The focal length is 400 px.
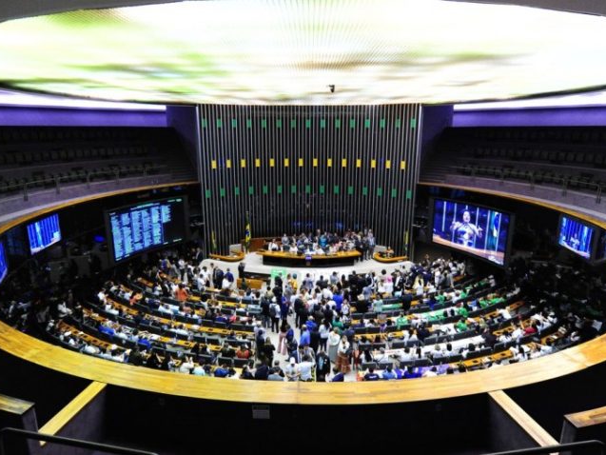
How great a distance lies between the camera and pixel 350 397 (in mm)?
3176

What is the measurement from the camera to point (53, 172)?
14497 millimetres

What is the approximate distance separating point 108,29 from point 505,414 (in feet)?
16.6

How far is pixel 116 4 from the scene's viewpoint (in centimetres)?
286

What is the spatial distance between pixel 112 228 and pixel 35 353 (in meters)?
11.1

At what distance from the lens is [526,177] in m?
15.5

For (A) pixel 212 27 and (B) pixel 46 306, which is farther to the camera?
(B) pixel 46 306

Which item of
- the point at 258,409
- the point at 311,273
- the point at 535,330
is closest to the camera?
the point at 258,409

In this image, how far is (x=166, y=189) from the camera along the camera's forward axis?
55.5 feet

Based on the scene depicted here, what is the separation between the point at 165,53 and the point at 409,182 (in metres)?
15.6

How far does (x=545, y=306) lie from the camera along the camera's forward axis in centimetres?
1207

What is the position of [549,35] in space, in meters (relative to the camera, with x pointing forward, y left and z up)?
(4.30, -2.64, 2.06)

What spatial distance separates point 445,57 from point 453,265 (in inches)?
493

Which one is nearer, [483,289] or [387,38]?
[387,38]

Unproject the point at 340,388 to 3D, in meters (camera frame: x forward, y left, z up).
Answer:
(3.31, -0.31, -1.35)

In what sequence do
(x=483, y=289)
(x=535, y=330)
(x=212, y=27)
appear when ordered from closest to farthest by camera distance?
(x=212, y=27), (x=535, y=330), (x=483, y=289)

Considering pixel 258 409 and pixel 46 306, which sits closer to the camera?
pixel 258 409

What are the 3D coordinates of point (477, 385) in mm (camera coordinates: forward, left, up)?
(3381, -1474, -1342)

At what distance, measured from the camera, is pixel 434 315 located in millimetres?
11334

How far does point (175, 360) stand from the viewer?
28.4 feet

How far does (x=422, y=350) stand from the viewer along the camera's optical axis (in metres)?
9.70

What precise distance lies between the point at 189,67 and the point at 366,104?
13.0 metres

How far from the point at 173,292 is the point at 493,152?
1495 centimetres
